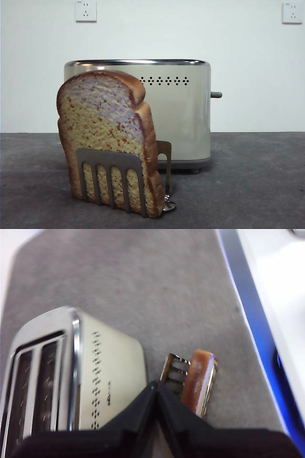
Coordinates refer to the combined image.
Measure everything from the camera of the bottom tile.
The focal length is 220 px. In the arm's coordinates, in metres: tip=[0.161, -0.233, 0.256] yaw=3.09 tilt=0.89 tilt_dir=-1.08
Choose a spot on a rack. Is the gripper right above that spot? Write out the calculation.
Rack: at (174, 372)
Going straight down, the gripper lands at: (249, 415)
Offset right in the picture ≈ -0.102 m
Offset up in the picture ≈ 0.072 m
Picture right, in the arm's axes = (cos(yaw), sin(yaw)) = (cos(3.09), sin(3.09)) = (-0.999, 0.052)
Picture up, in the arm's axes = (-sin(yaw), cos(yaw)) = (-0.052, -0.999)
Move = offset right × picture right + offset up × picture up = -0.102 × (-0.999, 0.052) + 0.072 × (-0.052, -0.999) = (0.098, -0.077) m
Goal = tip + move = (0.161, -0.233) + (0.098, -0.077) = (0.259, -0.310) m
Distance to move = √(0.098² + (-0.077)²) = 0.125 m
Lined up (within 0.02 m)? 0.125 ≥ 0.02, so no
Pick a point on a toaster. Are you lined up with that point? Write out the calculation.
Toaster: at (102, 372)
Going straight down, the gripper lands at: (249, 415)
Offset right in the picture ≈ -0.153 m
Offset up in the picture ≈ 0.055 m
Picture right, in the arm's axes = (cos(yaw), sin(yaw)) = (cos(3.09), sin(3.09)) = (-0.999, 0.052)
Picture up, in the arm's axes = (-sin(yaw), cos(yaw)) = (-0.052, -0.999)
Move = offset right × picture right + offset up × picture up = -0.153 × (-0.999, 0.052) + 0.055 × (-0.052, -0.999) = (0.150, -0.063) m
Goal = tip + move = (0.161, -0.233) + (0.150, -0.063) = (0.311, -0.296) m
Distance to move = √(0.150² + (-0.063)²) = 0.163 m
Lined up (within 0.02 m)? 0.163 ≥ 0.02, so no
